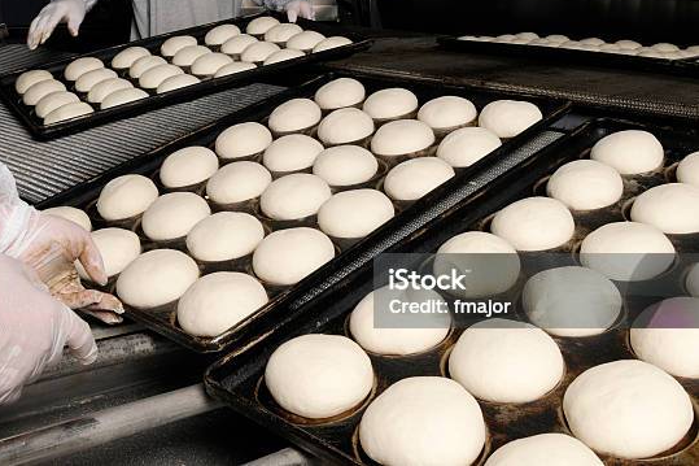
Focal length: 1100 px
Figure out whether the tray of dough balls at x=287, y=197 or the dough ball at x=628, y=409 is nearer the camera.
The dough ball is closest.

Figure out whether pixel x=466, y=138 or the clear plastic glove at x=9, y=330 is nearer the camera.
The clear plastic glove at x=9, y=330 is closest.

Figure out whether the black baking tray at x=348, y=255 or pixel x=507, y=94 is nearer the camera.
The black baking tray at x=348, y=255 is closest.

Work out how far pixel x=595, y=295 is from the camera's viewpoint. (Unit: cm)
Close to 106.1 cm.

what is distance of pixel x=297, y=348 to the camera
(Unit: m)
1.014 m or so.

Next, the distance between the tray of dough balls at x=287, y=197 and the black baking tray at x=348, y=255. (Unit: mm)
Best guess: 227 mm.

